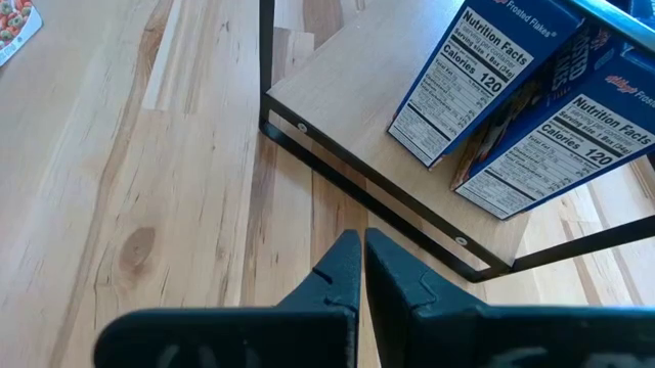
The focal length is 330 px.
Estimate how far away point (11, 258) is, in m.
0.190
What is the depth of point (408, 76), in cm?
26.3
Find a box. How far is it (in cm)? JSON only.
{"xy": [506, 34], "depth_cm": 13.9}
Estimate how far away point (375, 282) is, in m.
0.086
